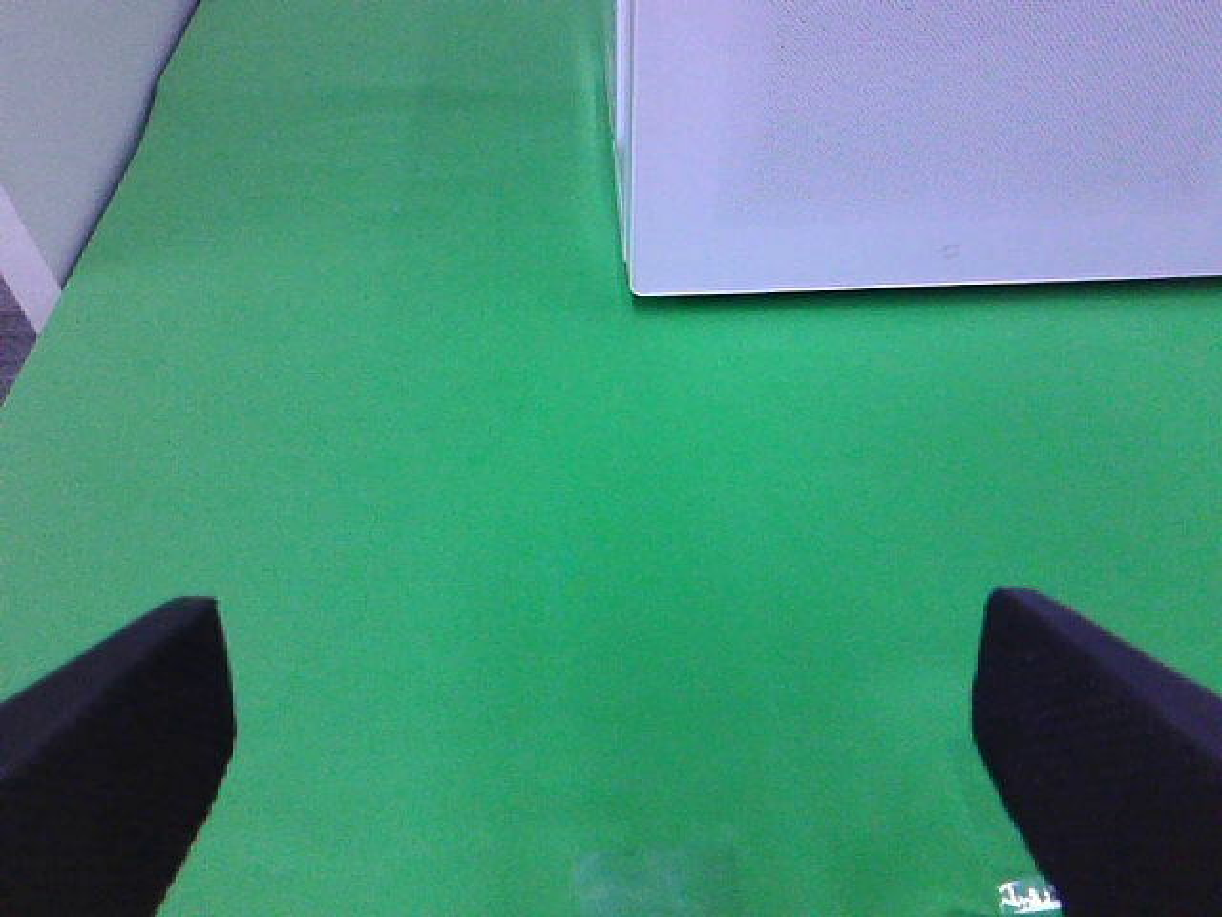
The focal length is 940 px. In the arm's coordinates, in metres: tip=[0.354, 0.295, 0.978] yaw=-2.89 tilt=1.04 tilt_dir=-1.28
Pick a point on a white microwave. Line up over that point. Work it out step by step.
White microwave: at (919, 134)
Going straight down, the gripper lands: below the image
Offset right in the image ≈ 0.147 m
Offset up in the image ≈ 0.345 m
Image right, in the arm's axes = (cos(yaw), sin(yaw)) = (cos(-2.89), sin(-2.89)) = (-0.969, -0.249)
Image up, in the arm's axes = (-sin(yaw), cos(yaw)) = (0.249, -0.969)
Move = offset right · image right + offset up · image up = 0.147 · (-0.969, -0.249) + 0.345 · (0.249, -0.969) = (-0.057, -0.371) m
Goal = tip + move = (0.354, 0.295) + (-0.057, -0.371) = (0.297, -0.076) m
Length of the move = √((-0.057)² + (-0.371)²) = 0.375 m
Already lined up (within 0.02 m)? 0.375 ≥ 0.02, so no
